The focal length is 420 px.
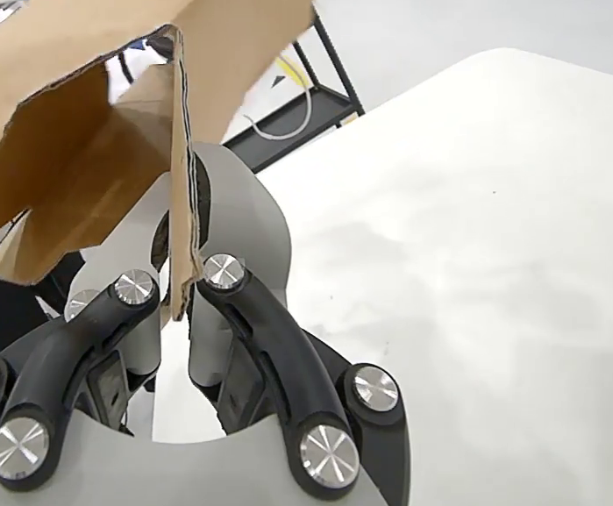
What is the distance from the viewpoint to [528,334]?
0.360 meters

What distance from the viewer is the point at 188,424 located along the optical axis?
0.430 m

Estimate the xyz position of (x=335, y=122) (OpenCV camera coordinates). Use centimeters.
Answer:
(8.1, -40.1, 136.4)

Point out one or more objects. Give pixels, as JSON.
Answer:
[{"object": "carton", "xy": [74, 89]}]

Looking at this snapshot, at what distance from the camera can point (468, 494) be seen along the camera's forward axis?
1.015 feet

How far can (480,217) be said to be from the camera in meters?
0.450

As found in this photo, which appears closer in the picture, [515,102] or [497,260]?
[497,260]

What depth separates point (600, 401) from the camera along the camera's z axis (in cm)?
31.4

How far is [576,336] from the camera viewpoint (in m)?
0.345

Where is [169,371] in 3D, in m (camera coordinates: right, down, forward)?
(-0.161, 0.139, 0.490)

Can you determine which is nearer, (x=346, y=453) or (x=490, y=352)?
(x=346, y=453)

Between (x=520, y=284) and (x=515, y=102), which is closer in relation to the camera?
(x=520, y=284)

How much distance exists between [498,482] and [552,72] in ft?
1.495

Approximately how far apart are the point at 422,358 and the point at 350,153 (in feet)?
1.097

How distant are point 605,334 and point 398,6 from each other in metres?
2.885

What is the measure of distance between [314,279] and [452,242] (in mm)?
142

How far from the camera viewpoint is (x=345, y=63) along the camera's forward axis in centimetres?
245.7

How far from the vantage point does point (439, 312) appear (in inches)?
15.85
